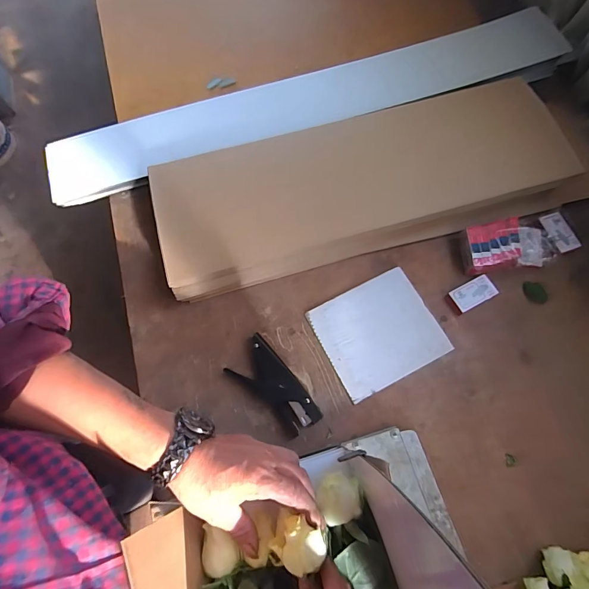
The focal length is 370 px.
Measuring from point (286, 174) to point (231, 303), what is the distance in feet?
0.744

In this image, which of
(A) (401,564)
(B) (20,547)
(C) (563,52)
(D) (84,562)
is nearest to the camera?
(B) (20,547)

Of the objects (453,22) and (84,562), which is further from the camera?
(453,22)

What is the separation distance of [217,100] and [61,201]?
326 mm

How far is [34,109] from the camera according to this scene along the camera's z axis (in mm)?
1600

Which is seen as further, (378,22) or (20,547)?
(378,22)

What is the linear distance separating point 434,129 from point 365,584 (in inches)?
24.00

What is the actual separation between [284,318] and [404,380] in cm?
20.3

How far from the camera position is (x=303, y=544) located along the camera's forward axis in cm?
32.6

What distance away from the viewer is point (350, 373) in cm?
54.3

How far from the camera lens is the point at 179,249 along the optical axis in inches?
21.19

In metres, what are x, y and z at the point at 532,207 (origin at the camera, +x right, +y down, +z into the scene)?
(0.397, -0.145, 0.612)

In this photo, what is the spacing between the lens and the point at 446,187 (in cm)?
55.5

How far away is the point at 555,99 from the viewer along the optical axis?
29.40 inches

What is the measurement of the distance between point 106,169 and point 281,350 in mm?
432

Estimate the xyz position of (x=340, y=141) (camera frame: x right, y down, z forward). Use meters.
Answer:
(0.075, -0.253, 0.604)

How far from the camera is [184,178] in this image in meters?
0.579

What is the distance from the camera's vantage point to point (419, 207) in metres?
0.550

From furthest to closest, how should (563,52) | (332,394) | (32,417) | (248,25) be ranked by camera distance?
(248,25) → (563,52) → (332,394) → (32,417)

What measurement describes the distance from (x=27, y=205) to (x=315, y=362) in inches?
59.93

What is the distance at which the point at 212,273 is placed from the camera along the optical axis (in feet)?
1.732

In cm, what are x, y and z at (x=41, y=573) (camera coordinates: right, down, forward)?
(-14.5, 16.0, 21.0)

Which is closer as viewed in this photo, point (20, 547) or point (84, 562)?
point (20, 547)
